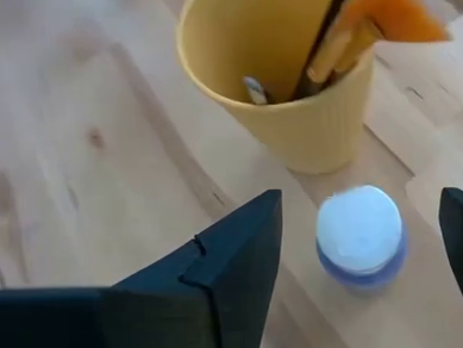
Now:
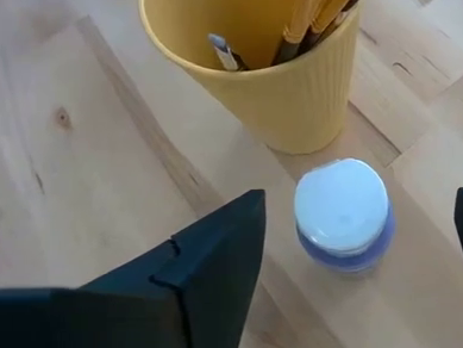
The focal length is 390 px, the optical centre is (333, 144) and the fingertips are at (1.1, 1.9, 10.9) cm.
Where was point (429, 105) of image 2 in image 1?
[440, 129]
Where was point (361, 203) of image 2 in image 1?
[377, 227]
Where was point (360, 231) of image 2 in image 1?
[375, 253]
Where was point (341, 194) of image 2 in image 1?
[359, 219]
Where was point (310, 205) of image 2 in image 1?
[330, 228]
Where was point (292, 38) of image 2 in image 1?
[316, 78]
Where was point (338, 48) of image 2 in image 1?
[356, 84]
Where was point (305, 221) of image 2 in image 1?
[325, 242]
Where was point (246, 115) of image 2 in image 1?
[270, 141]
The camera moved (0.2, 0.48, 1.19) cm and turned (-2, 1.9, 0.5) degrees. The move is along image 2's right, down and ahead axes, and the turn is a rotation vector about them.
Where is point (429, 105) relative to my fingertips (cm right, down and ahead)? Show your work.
Match in image 1: (440, 129)
Lens distortion: small
With the camera's turn undone = (440, 129) rotated by (2, -1.9, -0.5) degrees = (426, 115)
Parallax in y = 115 − 105 = 10 px
Pixels from centre = 115 − 144 = -29 px
Depth = (focal length × move down − pixels from centre × move ahead) / parallax = (390 × 0.48 − (-29) × 1.19) / 10 = (187.2 − (-34.51)) / 10 = 221.71 / 10 = 22.2 cm
Right of the camera = (x − centre x) × depth / focal length = (429 − 333) × 22.2 / 390 = 5.5 cm
Down from the camera = (y − centre y) × depth / focal length = (105 − 144) × 22.2 / 390 = -2.2 cm
Offset = (right, down, depth) − fingertips = (5.5, -2.2, 22.2) − (1.1, 1.9, 10.9) = (4.4, -4.1, 11.3) cm
Is that point where the fingertips would close? no
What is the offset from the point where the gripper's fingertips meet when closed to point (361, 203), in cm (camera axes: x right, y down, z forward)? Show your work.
Match in image 1: (377, 227)
Lens distortion: small
With the camera's turn undone = (377, 227) rotated by (2, -1.9, -0.5) degrees = (364, 212)
Parallax in y = 212 − 203 = 9 px, too small to triangulate
Estimated depth ≈ 10.9 cm
Right of the camera = (x − centre x) × depth / focal length = (361 − 333) × 10.9 / 390 = 0.8 cm
Down from the camera = (y − centre y) × depth / focal length = (203 − 144) × 10.9 / 390 = 1.6 cm
Offset = (right, down, depth) − fingertips = (0.8, 1.6, 10.9) − (1.1, 1.9, 10.9) = (-0.3, -0.3, 0.0) cm
Is that point where the fingertips would close? yes
